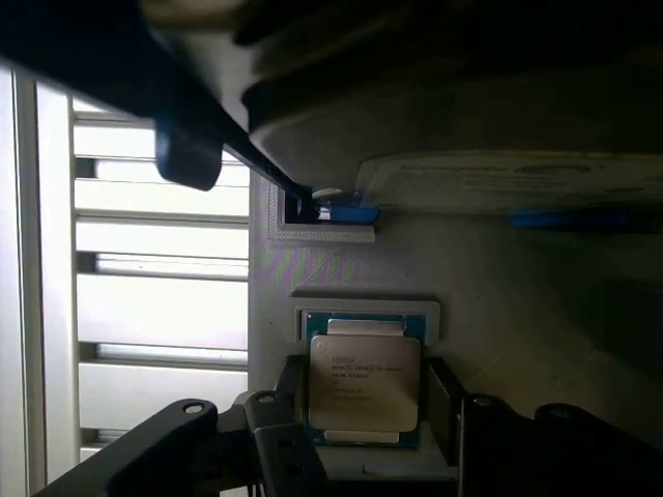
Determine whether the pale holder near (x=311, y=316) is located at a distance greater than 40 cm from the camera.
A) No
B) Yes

A

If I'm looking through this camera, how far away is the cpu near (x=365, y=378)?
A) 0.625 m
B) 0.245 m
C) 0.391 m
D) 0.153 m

D

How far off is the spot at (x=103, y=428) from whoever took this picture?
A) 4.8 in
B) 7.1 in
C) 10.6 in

B

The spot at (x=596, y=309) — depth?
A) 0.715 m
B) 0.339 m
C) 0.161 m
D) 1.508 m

C

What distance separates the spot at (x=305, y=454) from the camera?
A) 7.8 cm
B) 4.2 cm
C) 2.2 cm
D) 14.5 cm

A

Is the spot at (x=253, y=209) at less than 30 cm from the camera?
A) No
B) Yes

B

